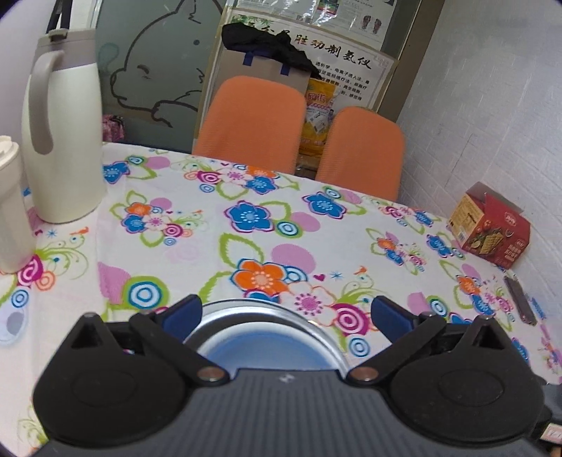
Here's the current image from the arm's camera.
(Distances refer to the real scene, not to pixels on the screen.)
- est. distance the point at x=468, y=180 to the point at x=184, y=149: 145.5 cm
- the point at x=184, y=149 range from camera: 140.7 cm
- sensor-to-point at x=468, y=180 distance: 79.3 cm
- dist the point at x=415, y=109 to the point at x=153, y=349: 146.6 cm
- the point at x=117, y=108 z distance from camera: 117.5 cm
